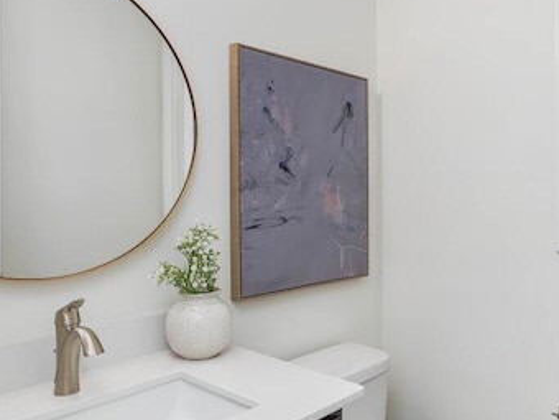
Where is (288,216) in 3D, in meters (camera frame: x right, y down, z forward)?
(0.04, 0.02, 1.63)

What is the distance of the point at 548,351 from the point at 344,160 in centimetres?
89

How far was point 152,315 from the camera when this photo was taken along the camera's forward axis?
1366 mm

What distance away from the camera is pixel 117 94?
51.9 inches

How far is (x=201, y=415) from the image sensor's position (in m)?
1.17

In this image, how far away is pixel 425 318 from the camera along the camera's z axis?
6.06 feet

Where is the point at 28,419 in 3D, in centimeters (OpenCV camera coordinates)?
(-44, 37, 104)

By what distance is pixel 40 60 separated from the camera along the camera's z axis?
121 centimetres

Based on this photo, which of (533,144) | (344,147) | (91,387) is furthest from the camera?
(344,147)

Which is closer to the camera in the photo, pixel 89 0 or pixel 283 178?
pixel 89 0

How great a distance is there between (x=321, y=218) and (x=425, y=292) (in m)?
0.48

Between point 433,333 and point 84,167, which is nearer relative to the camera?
point 84,167

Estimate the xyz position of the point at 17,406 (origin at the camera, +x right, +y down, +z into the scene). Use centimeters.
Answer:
(-48, 37, 110)

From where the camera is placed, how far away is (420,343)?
6.12ft

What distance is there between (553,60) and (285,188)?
0.89 m

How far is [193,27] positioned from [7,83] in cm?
47

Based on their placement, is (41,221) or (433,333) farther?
(433,333)

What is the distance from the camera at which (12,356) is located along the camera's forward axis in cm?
118

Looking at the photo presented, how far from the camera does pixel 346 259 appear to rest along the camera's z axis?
1811mm

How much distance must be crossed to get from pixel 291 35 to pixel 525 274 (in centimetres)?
104

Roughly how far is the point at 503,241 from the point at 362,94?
2.31ft

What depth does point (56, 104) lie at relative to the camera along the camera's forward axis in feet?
4.05

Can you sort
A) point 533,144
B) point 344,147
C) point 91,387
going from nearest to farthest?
point 91,387
point 533,144
point 344,147
